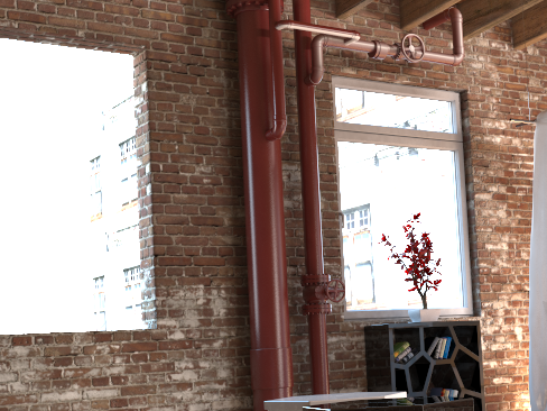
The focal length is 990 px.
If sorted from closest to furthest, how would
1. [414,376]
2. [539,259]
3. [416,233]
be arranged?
[539,259]
[414,376]
[416,233]

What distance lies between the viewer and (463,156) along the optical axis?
783cm

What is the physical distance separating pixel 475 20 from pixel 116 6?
2864 mm

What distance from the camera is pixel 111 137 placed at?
3678 centimetres

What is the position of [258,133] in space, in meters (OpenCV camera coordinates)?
(-0.09, -0.46, 6.49)

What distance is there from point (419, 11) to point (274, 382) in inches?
118

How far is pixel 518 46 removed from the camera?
8.13m

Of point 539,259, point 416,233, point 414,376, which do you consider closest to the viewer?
point 539,259

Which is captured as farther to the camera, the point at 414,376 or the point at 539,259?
the point at 414,376

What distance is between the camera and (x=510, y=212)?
7887 mm

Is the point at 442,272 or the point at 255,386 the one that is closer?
the point at 255,386

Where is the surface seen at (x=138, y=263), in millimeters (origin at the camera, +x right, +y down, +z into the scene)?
(-4568, 1994, 34264)

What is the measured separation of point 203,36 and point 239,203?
3.72ft

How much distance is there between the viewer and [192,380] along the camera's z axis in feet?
20.7

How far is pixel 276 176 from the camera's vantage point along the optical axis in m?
6.48

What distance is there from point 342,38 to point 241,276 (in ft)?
5.76

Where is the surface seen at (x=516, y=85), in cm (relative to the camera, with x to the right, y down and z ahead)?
(201, -99, 814)

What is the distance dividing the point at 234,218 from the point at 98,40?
1.41 metres

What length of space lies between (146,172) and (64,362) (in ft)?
4.33

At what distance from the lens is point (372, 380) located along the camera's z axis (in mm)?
6894

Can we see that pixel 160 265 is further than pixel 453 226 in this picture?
No

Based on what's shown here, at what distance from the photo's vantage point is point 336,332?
6901 mm

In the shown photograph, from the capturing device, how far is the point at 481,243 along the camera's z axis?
303 inches
